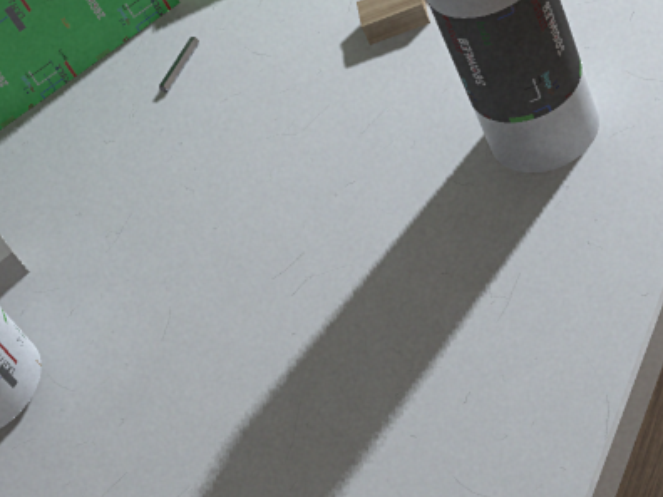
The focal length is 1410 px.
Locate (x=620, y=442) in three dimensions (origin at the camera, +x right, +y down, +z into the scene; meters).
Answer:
(0.130, 0.087, 0.647)

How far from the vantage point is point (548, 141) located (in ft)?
2.395

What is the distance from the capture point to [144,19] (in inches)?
37.49

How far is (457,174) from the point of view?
0.768 meters

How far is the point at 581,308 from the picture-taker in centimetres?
68.5

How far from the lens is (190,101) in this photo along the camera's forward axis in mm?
890

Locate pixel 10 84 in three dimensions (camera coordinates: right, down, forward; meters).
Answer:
(-0.215, -0.110, 0.929)

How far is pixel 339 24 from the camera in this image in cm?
88.3

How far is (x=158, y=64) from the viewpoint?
3.039ft

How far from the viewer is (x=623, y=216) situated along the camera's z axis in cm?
71.0

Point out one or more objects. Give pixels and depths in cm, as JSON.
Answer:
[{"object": "block", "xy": [392, 12], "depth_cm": 84.6}]
